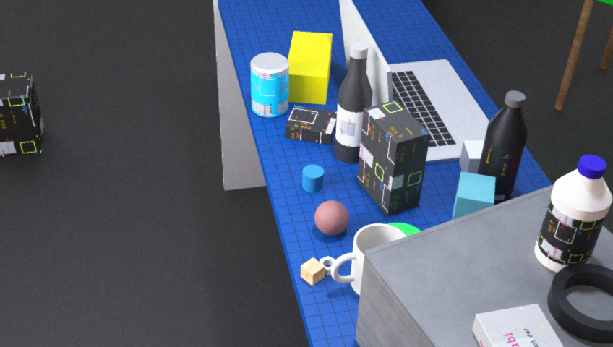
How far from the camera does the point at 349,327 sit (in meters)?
1.10

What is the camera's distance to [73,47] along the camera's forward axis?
292.3 centimetres

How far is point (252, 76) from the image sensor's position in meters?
1.46

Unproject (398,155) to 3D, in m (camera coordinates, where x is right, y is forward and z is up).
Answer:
(0.147, 1.207, 0.028)

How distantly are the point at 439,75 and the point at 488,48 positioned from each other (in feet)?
4.86

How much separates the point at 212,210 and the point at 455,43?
133.8 cm

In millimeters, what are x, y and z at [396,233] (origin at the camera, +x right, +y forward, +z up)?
(136, 1146, -90)

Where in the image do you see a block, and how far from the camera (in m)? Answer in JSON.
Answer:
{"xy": [312, 271], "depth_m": 1.150}

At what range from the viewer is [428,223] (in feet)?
4.19

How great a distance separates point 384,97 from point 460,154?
0.632 feet

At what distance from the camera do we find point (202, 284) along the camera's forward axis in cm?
200.4

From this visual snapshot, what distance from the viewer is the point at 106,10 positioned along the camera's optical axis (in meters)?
3.16

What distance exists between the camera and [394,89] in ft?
5.15

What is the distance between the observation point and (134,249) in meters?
2.10

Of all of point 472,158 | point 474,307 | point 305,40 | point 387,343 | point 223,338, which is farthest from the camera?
point 223,338

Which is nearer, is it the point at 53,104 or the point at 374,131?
the point at 374,131

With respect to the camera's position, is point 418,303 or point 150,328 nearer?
point 418,303

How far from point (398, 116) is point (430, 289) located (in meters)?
0.39

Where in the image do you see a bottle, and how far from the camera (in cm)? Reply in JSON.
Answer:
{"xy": [504, 146], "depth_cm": 123.3}
